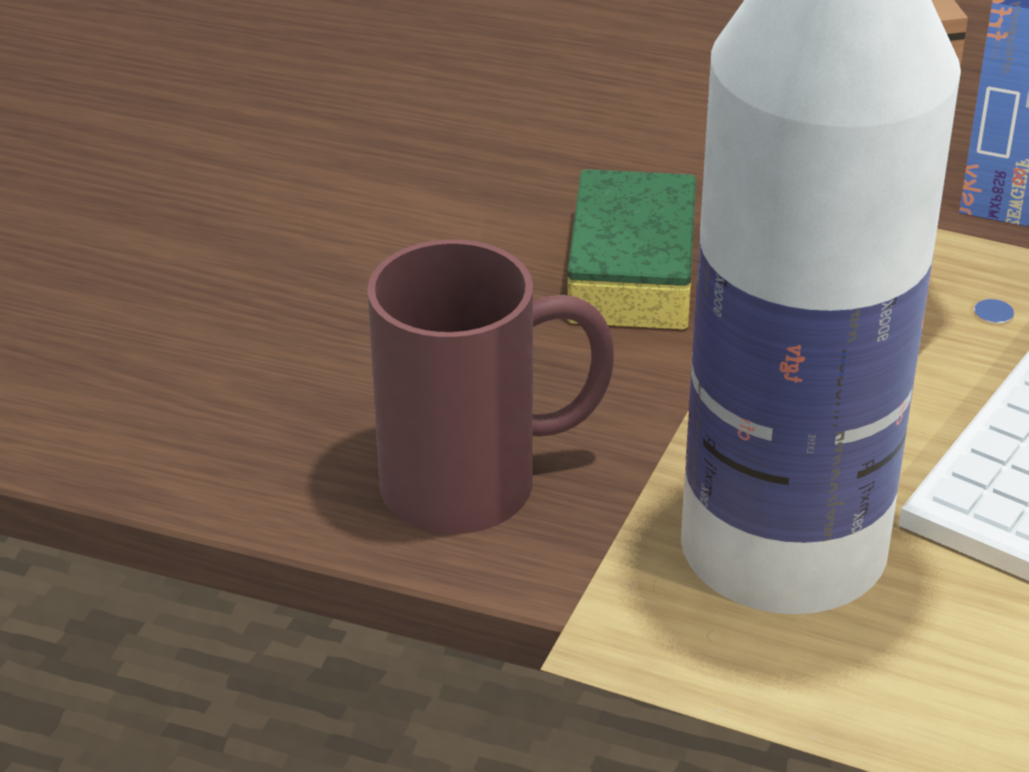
Judging by eye, the coin at (994, 311) is 999 mm from the camera.
Judging by eye, the sponge at (634, 247) is 990 mm from the camera.
Judging by eye, the point at (718, 209) is 749 mm from the camera.
Judging by eye, the point at (361, 487) is 905 mm from the camera.
Judging by eye, the mug at (465, 382) is 830 mm from the camera.
